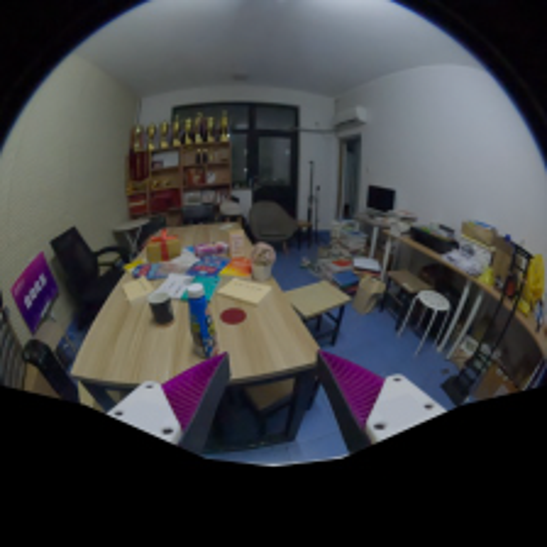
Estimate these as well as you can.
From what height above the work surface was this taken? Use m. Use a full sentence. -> The camera is 0.484m above the work surface.
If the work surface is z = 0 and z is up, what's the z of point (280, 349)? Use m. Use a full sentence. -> Relative to the work surface, the height of point (280, 349) is 0.000m.
